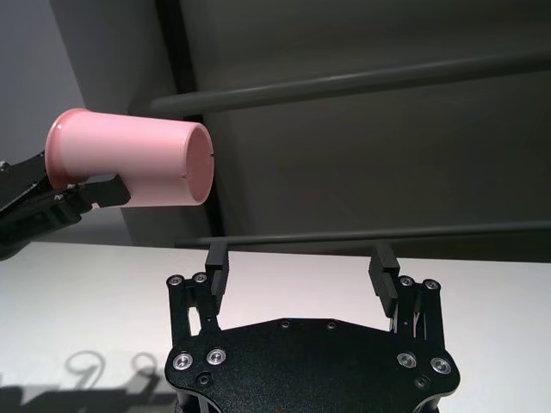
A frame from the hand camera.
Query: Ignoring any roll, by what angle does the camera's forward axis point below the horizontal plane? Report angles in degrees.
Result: 21
